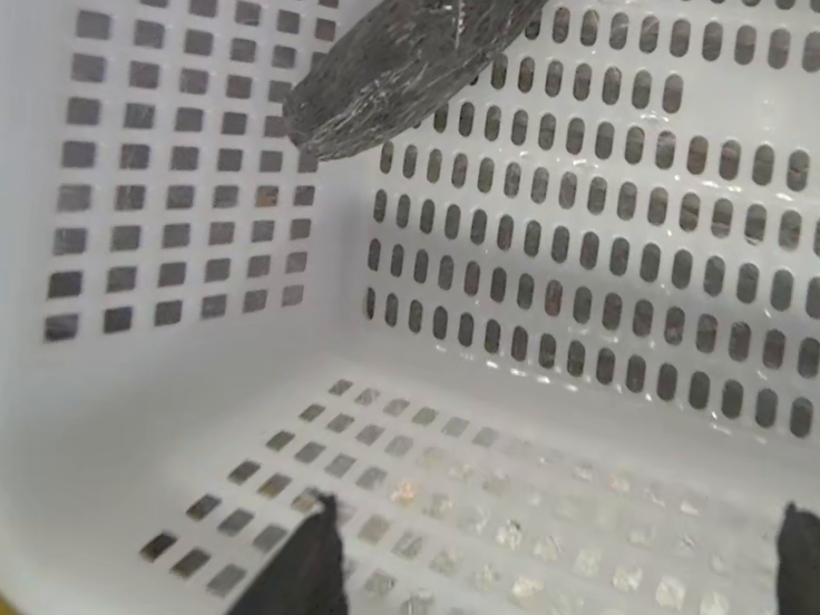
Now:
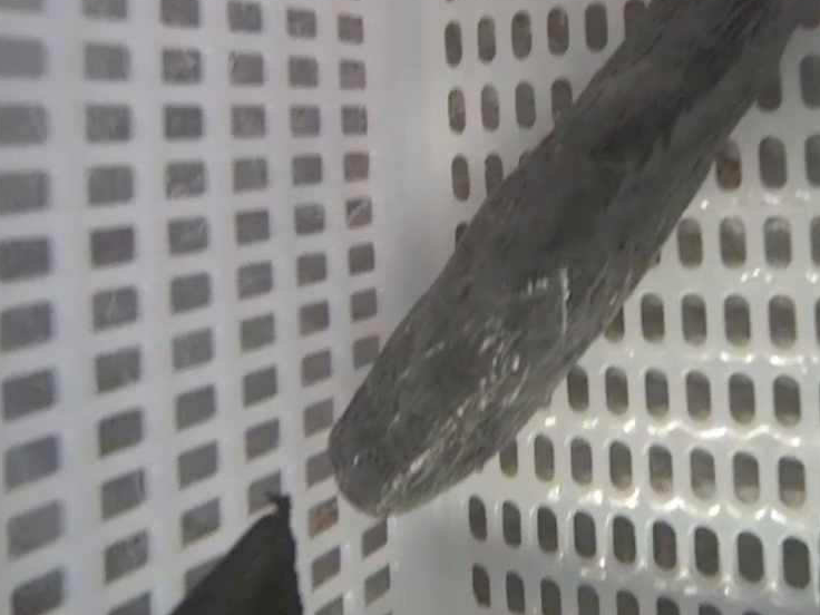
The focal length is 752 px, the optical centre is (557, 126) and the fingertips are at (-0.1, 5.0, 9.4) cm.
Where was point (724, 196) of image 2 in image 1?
out of view
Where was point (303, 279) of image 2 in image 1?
out of view
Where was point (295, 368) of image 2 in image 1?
[269, 49]
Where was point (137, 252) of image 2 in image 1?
out of view
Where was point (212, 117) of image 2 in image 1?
out of view
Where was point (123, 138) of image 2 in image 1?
out of view
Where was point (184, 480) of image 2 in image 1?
[183, 87]
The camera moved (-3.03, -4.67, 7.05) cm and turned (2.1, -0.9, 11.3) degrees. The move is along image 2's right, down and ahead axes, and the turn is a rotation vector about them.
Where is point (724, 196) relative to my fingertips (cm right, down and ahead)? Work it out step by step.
Match in image 1: out of view, so can't triangulate
Depth by eye: about 16.7 cm
Right of the camera = (x - centre x) * depth / focal length = (724 - 557) * 16.7 / 752 = 3.7 cm
Down from the camera = (y - centre y) * depth / focal length = (196 - 126) * 16.7 / 752 = 1.6 cm
Offset = (right, down, depth) - fingertips = (3.7, 1.6, 16.7) - (-0.1, 5.0, 9.4) = (3.8, -3.4, 7.3) cm
Between the fingers? no
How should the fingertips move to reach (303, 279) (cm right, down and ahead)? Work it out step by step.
Match in image 1: out of view, so can't triangulate
Depth by eye: about 17.2 cm
Right of the camera: about -5.8 cm
Down from the camera: about 3.3 cm
Offset = (right, down, depth) - fingertips = (-5.8, 3.3, 17.2) - (-0.1, 5.0, 9.4) = (-5.7, -1.7, 7.8) cm
Between the fingers? no
